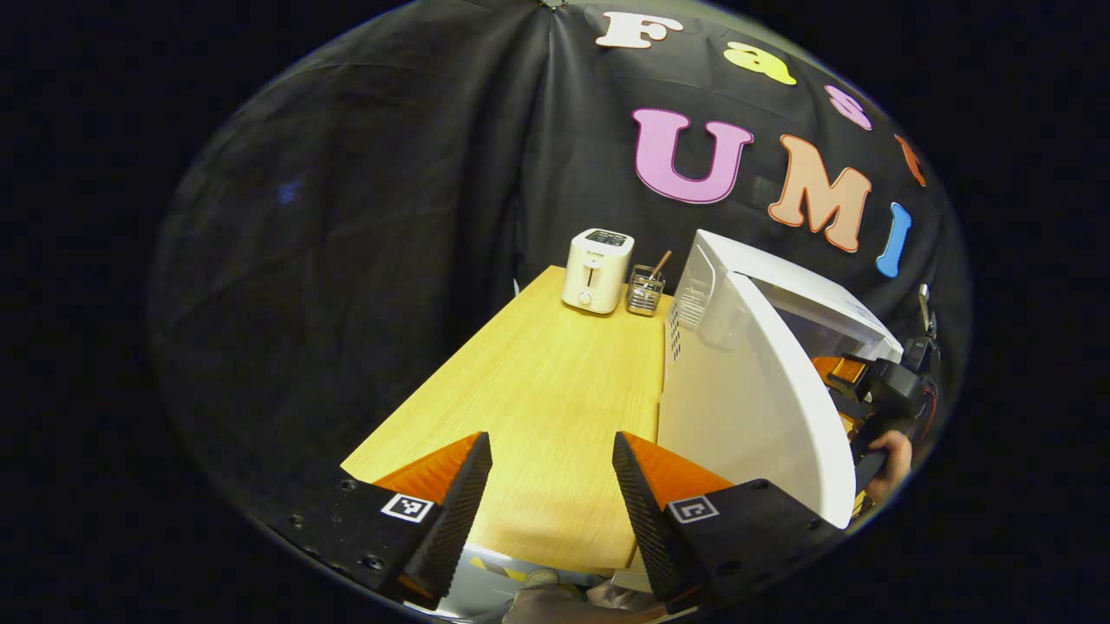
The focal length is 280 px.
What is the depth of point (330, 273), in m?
0.313
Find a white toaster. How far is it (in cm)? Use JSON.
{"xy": [599, 256], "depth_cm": 52.3}
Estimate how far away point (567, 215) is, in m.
0.750
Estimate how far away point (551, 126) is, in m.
0.608
